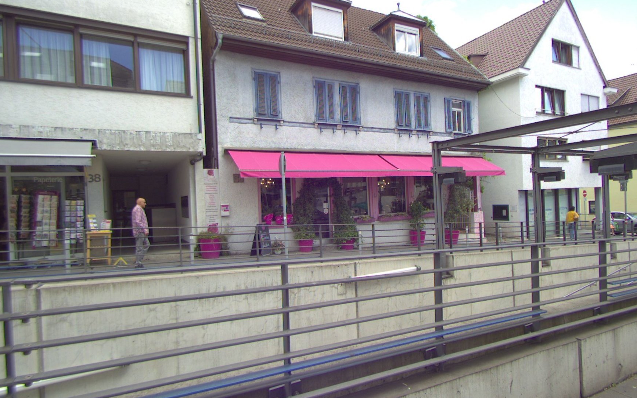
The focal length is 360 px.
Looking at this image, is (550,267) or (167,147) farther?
(167,147)

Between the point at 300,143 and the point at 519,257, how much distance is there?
26.1 feet

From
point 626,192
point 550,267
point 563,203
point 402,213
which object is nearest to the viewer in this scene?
point 550,267

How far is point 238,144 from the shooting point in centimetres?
1189

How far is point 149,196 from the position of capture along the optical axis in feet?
59.5

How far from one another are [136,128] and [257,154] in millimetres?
3512

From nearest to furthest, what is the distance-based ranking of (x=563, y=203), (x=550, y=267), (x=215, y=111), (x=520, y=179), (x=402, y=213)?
(x=550, y=267), (x=215, y=111), (x=402, y=213), (x=520, y=179), (x=563, y=203)

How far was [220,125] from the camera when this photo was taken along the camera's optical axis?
11.6 metres

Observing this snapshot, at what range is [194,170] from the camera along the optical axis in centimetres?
1125

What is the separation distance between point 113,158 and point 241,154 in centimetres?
426

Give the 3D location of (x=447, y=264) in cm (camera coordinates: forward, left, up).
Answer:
(641, -229, -113)

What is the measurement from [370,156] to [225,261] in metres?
6.73

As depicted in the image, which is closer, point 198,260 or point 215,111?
point 198,260

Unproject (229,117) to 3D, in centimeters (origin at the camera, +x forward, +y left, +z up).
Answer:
(1180, 288, 255)

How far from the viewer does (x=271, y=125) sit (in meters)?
12.4

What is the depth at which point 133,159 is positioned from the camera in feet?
41.0

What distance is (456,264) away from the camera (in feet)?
21.1

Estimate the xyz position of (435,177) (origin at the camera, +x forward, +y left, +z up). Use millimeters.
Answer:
(6298, -2052, 364)

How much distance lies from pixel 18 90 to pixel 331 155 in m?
8.93

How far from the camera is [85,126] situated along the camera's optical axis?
357 inches

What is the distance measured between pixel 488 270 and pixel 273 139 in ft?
26.4

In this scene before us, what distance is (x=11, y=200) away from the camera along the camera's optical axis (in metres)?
8.87
